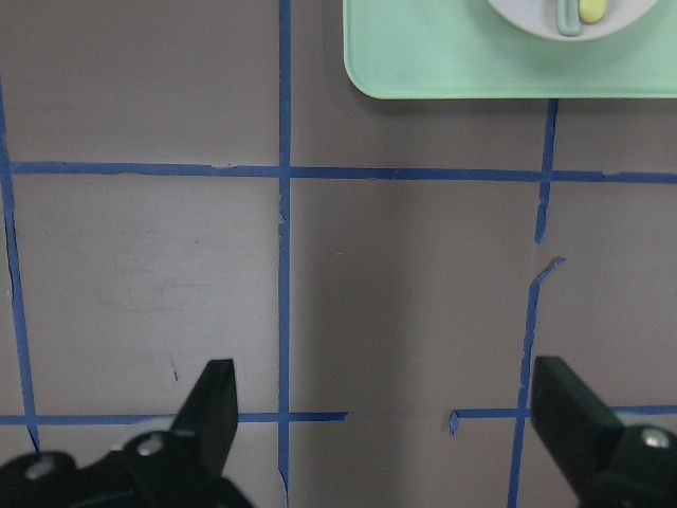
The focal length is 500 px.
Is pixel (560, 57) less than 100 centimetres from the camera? yes
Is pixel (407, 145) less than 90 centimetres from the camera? yes
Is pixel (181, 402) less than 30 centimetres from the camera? no
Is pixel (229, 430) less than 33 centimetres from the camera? yes
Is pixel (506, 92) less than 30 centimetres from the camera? no
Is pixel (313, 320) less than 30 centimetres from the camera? no
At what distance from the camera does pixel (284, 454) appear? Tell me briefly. Pixel (284, 454) sits about 49.5 centimetres away.
